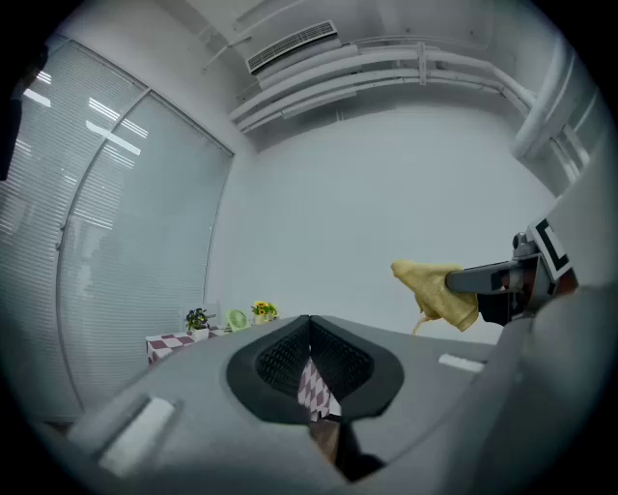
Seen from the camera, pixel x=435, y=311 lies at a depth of 16.1 centimetres.
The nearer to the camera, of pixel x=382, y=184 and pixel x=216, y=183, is pixel x=382, y=184.
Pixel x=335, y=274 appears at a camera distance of 93.2 centimetres.
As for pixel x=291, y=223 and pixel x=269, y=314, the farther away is pixel x=291, y=223.
